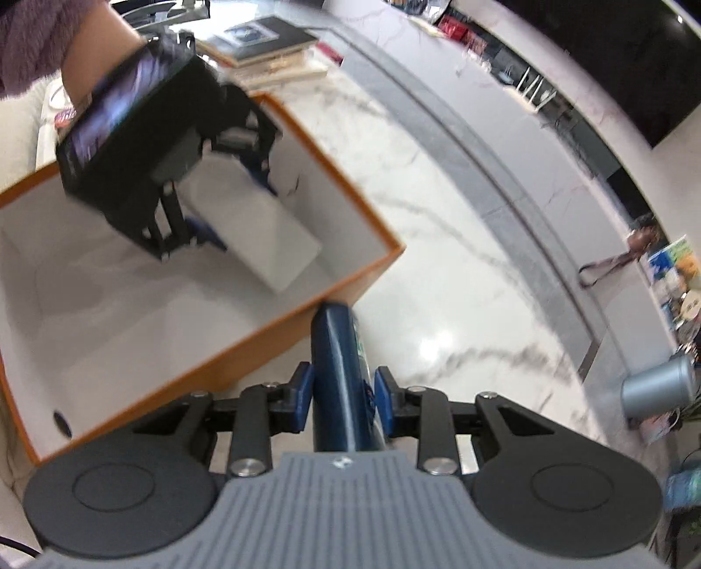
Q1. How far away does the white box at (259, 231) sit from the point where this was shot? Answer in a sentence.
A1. Relative to the camera, the white box at (259, 231) sits at a depth of 27.0 cm.

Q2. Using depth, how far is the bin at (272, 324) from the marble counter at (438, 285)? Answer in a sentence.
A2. The bin at (272, 324) and the marble counter at (438, 285) sit about 26.5 cm from each other.

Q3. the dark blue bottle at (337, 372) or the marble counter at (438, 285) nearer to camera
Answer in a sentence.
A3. Of the two, the dark blue bottle at (337, 372) and the marble counter at (438, 285), the one nearest the camera is the dark blue bottle.

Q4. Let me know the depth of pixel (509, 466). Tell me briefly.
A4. Measured from the camera, pixel (509, 466) is 5.2 cm away.

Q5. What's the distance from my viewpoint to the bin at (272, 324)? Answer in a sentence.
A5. The bin at (272, 324) lies at roughly 17.7 cm from the camera.

